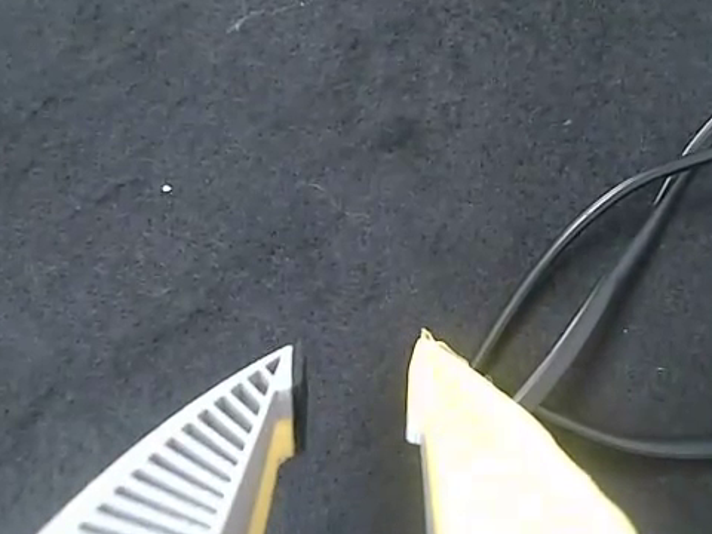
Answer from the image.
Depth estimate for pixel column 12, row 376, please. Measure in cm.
about 16 cm
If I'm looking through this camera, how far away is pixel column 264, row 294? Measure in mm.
about 163 mm
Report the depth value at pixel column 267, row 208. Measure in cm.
about 17 cm
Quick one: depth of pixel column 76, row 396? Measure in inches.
about 6 in
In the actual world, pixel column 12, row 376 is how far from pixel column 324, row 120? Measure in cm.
about 10 cm
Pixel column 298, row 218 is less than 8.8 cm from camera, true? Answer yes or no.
no
